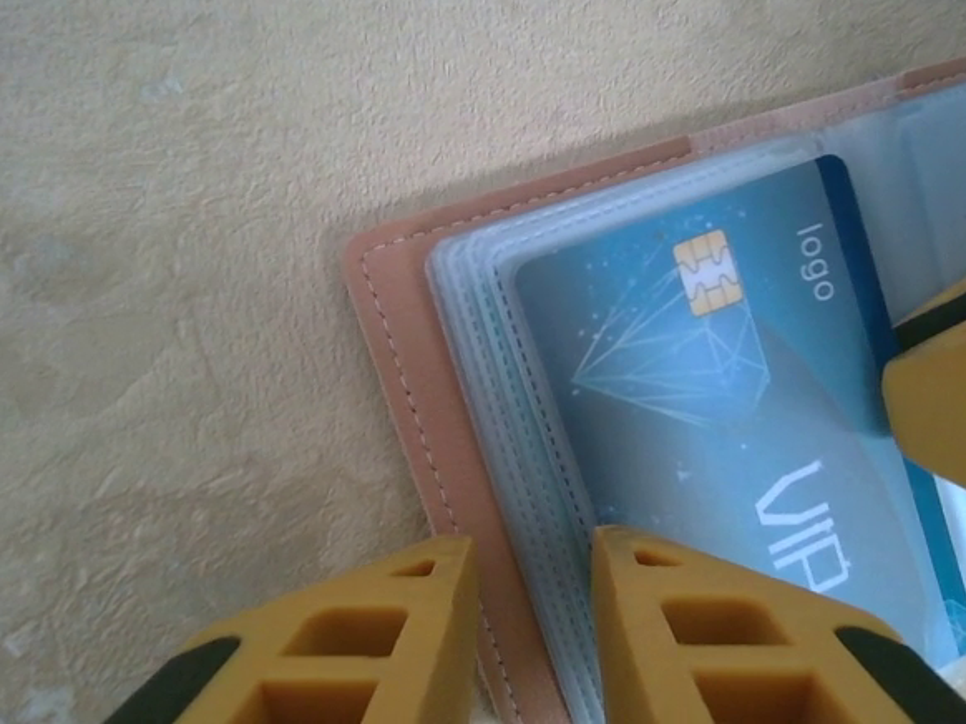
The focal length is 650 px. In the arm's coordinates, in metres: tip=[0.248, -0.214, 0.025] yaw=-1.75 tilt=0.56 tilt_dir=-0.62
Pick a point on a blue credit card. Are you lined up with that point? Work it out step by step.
Blue credit card: pixel (714, 334)
Spot straight below the gripper: (527, 554)
Offset right in the picture ≈ 0.027 m
Offset up in the picture ≈ 0.032 m
Picture right, in the arm's axes = (cos(yaw), sin(yaw)) = (cos(-1.75), sin(-1.75)) = (-0.178, -0.984)
Picture up, in the arm's axes = (-sin(yaw), cos(yaw)) = (0.984, -0.178)
Move = offset right · picture right + offset up · picture up = 0.027 · (-0.178, -0.984) + 0.032 · (0.984, -0.178) = (0.027, -0.032) m
Goal = tip + move = (0.248, -0.214) + (0.027, -0.032) = (0.275, -0.246) m
Distance to move = √(0.027² + (-0.032)²) = 0.042 m
Lined up (within 0.02 m)? 0.042 ≥ 0.02, so no
